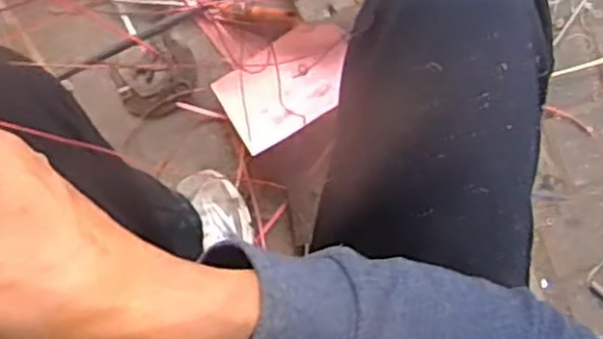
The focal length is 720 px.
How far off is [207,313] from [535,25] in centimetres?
32.1

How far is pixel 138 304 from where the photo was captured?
10.06 inches

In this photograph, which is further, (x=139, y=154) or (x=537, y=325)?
(x=139, y=154)

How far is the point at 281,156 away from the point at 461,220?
1.625ft

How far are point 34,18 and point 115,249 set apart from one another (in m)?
0.795

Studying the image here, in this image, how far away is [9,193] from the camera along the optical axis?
251mm

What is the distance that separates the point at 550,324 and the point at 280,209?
64.3 centimetres

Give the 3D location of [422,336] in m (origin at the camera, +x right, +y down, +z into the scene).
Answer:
(0.054, 0.075, 0.321)

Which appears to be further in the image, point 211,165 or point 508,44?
point 211,165

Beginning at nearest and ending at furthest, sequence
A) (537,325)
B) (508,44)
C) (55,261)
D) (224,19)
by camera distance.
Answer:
1. (55,261)
2. (537,325)
3. (508,44)
4. (224,19)

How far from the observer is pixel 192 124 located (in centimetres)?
98.5

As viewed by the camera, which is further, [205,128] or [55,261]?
[205,128]

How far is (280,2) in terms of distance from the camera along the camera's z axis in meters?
0.925

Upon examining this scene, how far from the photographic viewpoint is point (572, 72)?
1.064 meters

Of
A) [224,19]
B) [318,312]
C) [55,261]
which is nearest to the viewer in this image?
[55,261]

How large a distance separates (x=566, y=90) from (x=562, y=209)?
7.34 inches

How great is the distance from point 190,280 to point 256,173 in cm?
70.5

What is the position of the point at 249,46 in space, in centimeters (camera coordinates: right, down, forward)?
(-6.8, -16.3, 95.8)

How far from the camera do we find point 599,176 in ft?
3.535

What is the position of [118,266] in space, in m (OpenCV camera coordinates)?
(-0.063, 0.033, 0.257)

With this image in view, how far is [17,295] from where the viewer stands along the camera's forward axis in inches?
9.51

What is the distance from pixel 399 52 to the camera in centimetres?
48.3

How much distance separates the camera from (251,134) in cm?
90.0
